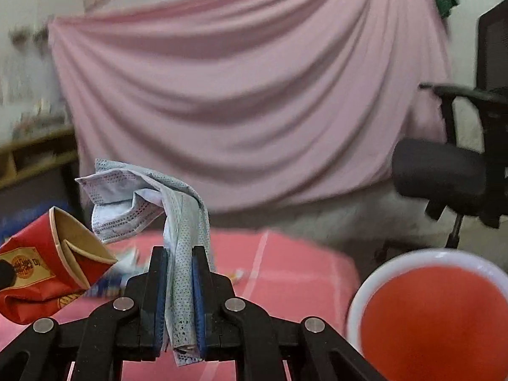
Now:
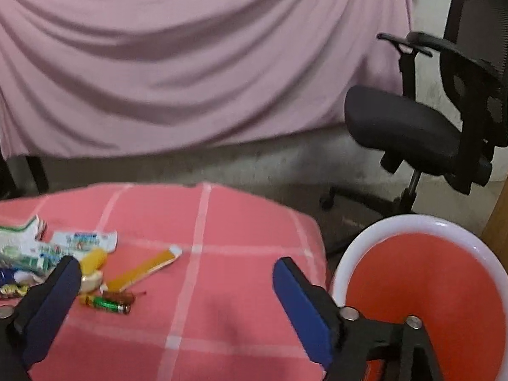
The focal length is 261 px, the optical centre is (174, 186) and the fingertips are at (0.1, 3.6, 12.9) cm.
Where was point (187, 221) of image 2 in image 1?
[249, 255]
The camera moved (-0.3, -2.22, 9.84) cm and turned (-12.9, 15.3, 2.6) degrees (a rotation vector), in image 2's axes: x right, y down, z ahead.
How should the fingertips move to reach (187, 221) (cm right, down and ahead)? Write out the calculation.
Match in image 1: (249, 255)
Lens distortion: too large to triangulate
Depth by eye ≈ 25.6 cm
Right of the camera = (x − centre x) × depth / focal length = (187 − 174) × 25.6 / 261 = 1.3 cm
Down from the camera = (y − centre y) × depth / focal length = (221 − 186) × 25.6 / 261 = 3.4 cm
From the fingertips = (right, down, depth) − fingertips = (1.3, 3.4, 25.6) − (0.1, 3.6, 12.9) = (1.2, -0.2, 12.7) cm
Between the fingers? no
